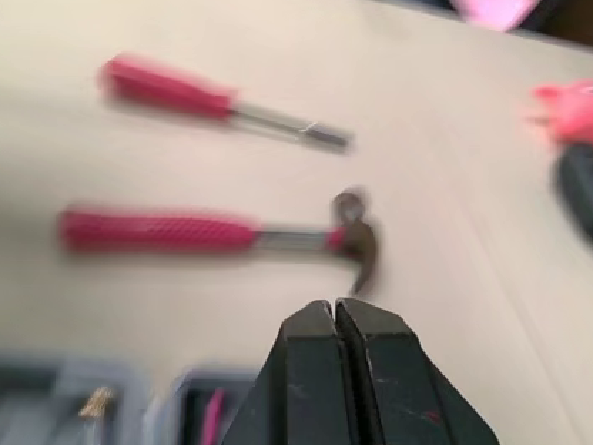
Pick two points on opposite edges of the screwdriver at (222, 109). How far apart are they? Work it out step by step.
Real span: about 16.6 cm
Edge pixels: (104, 69), (341, 149)
Apparent span = sqrt((341 - 104)^2 + (149 - 69)^2) = 250 px
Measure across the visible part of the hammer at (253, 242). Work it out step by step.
Real span: about 17.0 cm
Edge pixels: (63, 242), (377, 242)
Apparent span = 377 - 63 = 314 px
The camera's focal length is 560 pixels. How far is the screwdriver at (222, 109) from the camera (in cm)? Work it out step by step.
Depth = focal length * real span / apparent span = 560 * 16.6 / 250 = 37.2 cm
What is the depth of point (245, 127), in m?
0.38
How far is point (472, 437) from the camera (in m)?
0.06
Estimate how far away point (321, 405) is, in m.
0.07
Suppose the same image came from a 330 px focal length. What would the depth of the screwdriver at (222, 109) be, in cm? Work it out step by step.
Depth = focal length * real span / apparent span = 330 * 16.6 / 250 = 21.9 cm
